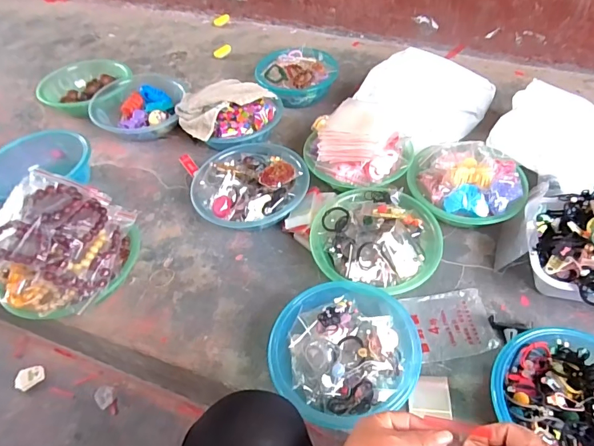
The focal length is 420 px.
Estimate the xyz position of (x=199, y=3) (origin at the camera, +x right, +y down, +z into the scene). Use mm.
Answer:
(-353, -808, 1595)

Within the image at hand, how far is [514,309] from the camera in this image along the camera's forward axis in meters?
0.72

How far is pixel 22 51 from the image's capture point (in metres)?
1.47

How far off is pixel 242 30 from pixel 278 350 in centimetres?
124.4

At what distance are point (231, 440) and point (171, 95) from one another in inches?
38.15

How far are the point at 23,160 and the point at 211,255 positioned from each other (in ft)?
1.68

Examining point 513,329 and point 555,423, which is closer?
point 555,423

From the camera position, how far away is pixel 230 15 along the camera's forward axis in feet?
5.10

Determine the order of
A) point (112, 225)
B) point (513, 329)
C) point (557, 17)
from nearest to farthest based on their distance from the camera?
1. point (513, 329)
2. point (112, 225)
3. point (557, 17)

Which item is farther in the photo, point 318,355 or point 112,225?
point 112,225

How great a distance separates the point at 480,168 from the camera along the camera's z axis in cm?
78.7

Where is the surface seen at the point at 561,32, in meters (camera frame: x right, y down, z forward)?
(0.769, -0.554, 1.162)

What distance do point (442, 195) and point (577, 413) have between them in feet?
1.38

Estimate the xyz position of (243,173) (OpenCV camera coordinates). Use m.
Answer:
(-0.108, -0.100, 0.874)

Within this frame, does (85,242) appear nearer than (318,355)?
No

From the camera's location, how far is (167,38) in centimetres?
149.8

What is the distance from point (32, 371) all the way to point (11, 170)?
433mm

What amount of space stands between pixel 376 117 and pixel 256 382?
0.64 meters

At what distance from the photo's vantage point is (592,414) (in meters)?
0.53

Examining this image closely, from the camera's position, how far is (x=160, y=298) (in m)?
0.80

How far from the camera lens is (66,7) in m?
1.73

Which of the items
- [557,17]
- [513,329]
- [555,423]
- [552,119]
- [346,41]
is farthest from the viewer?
[346,41]

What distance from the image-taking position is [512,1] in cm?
116.1
